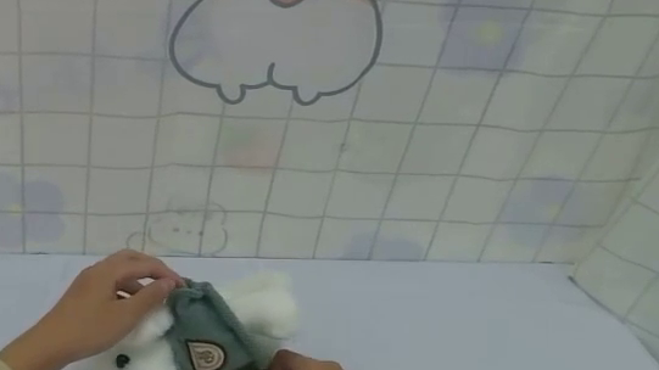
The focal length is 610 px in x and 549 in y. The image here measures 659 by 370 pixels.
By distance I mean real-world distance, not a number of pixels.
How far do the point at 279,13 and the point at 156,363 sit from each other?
1.191ft

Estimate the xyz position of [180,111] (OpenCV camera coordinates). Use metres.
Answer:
(-0.152, -0.083, 0.606)

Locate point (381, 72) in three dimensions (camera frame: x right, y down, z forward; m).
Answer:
(0.052, -0.128, 0.634)

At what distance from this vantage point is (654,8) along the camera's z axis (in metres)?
0.634

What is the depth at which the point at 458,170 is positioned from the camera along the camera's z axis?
0.727m

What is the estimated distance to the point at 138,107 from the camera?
589mm

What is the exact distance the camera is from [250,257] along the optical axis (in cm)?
75.4

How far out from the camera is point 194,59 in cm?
57.3

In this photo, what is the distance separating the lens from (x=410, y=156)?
2.324 ft

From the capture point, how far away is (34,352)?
410 millimetres

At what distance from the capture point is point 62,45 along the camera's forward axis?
1.730ft

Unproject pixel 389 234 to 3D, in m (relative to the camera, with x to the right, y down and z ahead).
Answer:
(0.068, 0.065, 0.774)

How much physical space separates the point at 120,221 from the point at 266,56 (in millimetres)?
273

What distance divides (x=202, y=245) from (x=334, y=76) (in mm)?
278

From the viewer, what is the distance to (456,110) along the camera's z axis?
2.222ft
